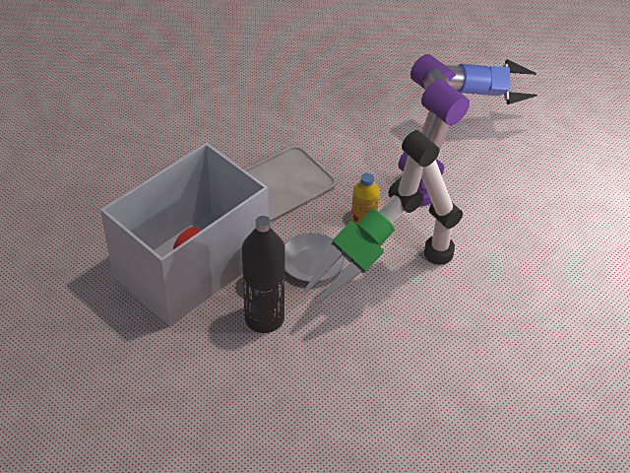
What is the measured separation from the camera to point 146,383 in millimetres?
2183

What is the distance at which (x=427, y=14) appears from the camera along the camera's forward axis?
10.091ft

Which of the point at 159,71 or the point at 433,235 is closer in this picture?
the point at 433,235

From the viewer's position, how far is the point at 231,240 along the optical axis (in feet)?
7.48

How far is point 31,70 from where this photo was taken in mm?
2858

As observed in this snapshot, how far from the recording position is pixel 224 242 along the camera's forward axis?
2262 mm

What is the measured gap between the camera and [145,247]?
7.045 feet

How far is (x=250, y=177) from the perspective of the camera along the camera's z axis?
7.514 feet

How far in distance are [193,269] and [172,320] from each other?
0.13 m

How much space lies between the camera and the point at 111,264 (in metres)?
2.34

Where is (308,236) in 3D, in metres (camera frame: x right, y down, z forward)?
(-0.015, 0.001, 2.446)

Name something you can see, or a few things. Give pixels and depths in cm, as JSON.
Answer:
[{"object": "tray", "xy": [291, 179], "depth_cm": 259.4}, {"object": "bottle", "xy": [263, 278], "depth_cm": 214.1}]

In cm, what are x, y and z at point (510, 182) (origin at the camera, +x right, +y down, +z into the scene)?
(48.8, -13.4, 261.1)

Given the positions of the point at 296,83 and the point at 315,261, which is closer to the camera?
the point at 315,261

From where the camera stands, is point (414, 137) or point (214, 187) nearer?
point (414, 137)

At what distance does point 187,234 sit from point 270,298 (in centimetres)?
28.8

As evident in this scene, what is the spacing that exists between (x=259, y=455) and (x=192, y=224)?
645mm

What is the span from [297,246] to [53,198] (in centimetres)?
61.3
